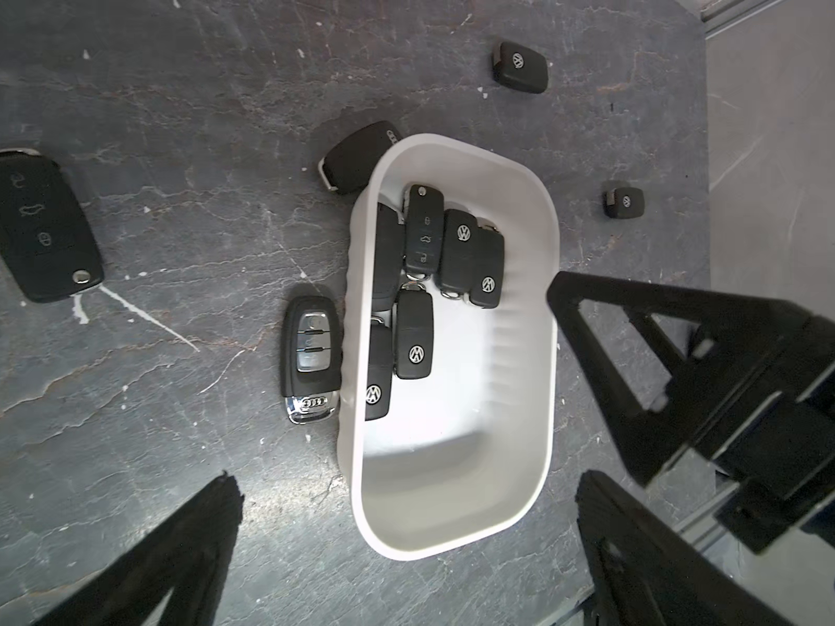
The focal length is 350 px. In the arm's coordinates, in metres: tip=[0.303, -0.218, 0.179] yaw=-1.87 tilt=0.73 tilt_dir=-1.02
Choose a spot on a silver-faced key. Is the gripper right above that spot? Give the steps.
Silver-faced key: pixel (312, 359)
Where the gripper would land: (290, 395)
Offset right in the picture: about 0.013 m
Offset up in the picture: about 0.021 m
Picture right, in the arm's axes = (cos(yaw), sin(yaw)) = (cos(-1.87), sin(-1.87)) = (-0.295, -0.956)
Picture up, in the arm's axes = (-sin(yaw), cos(yaw)) = (0.956, -0.295)
Move = offset right * picture right + offset up * picture up = 0.013 * (-0.295, -0.956) + 0.021 * (0.956, -0.295) = (0.016, -0.019) m
Target = tip + move = (0.303, -0.218) + (0.016, -0.019) = (0.319, -0.237) m
Length of the move = sqrt(0.016^2 + (-0.019)^2) = 0.025 m
Lined up (within 0.02 m)? 0.025 >= 0.02, so no
